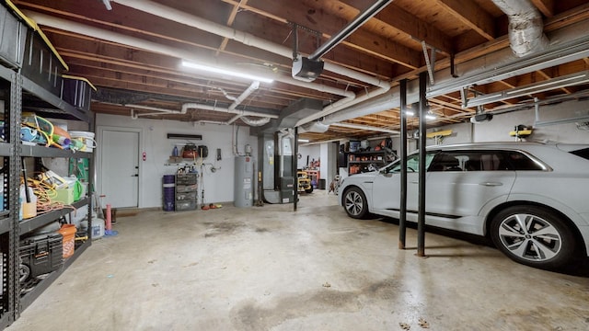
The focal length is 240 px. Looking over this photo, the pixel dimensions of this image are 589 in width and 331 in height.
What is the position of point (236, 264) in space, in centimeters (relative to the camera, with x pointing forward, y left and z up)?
(265, 64, -108)

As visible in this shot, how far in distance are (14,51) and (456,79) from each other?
12.9ft

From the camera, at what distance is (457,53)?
8.55ft

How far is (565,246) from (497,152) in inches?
46.4

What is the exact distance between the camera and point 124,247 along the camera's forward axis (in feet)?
10.5

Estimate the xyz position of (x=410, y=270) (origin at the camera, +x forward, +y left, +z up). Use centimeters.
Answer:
(250, -120, -109)

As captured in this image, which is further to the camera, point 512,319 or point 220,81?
point 220,81

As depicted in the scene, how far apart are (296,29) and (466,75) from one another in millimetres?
1922

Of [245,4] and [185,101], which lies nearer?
[245,4]

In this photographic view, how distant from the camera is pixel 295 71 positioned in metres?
2.34

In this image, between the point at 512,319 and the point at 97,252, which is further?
the point at 97,252

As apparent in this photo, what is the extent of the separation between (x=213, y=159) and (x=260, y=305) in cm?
529

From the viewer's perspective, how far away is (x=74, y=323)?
1.67 meters

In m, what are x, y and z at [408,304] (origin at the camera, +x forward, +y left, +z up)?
(1.90, -0.89, -1.09)

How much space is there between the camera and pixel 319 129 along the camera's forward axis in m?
5.57

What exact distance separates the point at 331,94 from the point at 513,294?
336 cm

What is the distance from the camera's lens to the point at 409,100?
3.43m

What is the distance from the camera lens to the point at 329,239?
11.5ft

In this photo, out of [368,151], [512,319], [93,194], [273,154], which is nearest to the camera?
[512,319]

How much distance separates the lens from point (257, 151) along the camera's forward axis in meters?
7.18

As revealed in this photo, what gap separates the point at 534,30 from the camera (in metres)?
1.80

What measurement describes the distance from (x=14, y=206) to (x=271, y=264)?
2119 millimetres

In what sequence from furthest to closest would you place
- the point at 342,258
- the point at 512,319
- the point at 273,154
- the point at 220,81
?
the point at 273,154 → the point at 220,81 → the point at 342,258 → the point at 512,319
